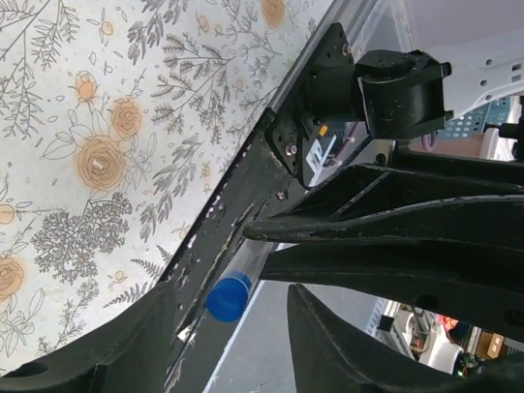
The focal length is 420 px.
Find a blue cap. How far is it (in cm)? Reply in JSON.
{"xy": [228, 298], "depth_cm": 13.8}
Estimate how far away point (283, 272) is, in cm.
18.4
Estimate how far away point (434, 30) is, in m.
0.691
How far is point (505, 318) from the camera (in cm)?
17.0
